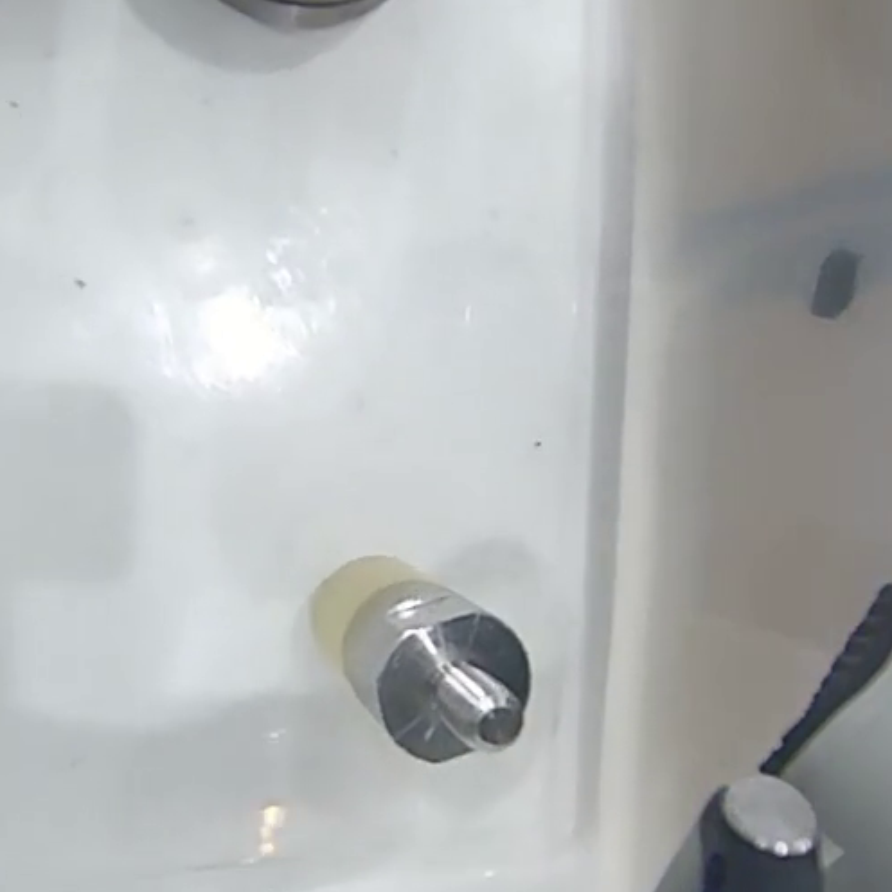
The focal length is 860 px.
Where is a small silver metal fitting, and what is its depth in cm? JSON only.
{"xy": [427, 677], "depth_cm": 12.8}
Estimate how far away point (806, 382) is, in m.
0.128
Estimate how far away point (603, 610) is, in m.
0.185
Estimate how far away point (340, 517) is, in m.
0.173
